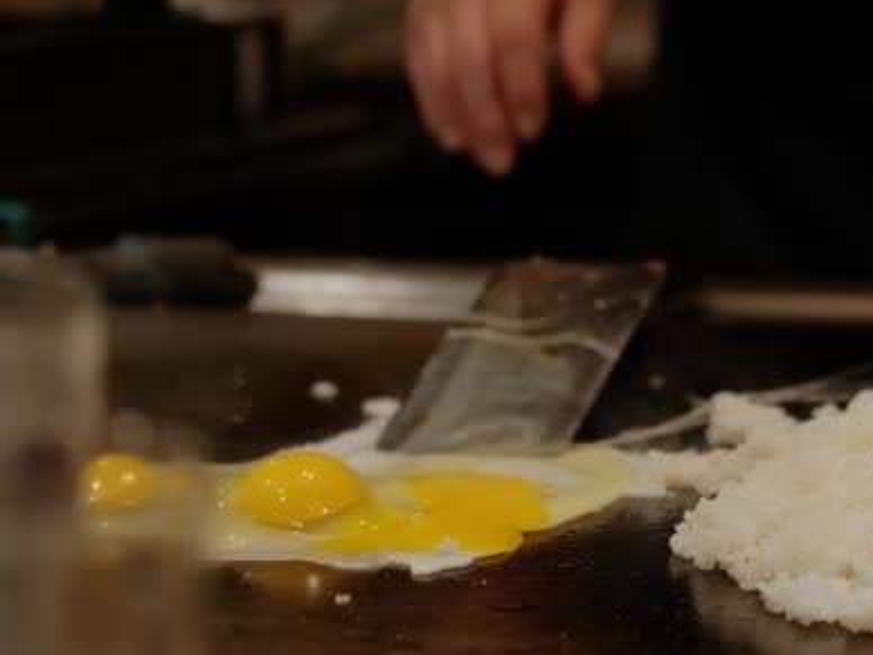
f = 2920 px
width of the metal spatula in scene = 64 mm
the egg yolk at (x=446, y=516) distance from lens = 983 mm
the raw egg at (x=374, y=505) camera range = 994 mm
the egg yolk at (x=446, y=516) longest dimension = 73 mm
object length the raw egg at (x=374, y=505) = 181 mm
